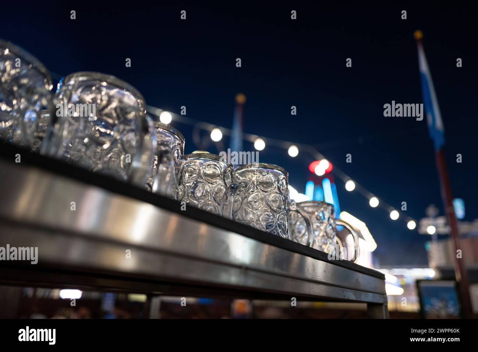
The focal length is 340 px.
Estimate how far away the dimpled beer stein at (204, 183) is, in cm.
72.7
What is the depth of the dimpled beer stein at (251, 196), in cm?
77.1
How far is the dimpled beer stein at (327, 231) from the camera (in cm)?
97.4
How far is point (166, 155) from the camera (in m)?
0.443
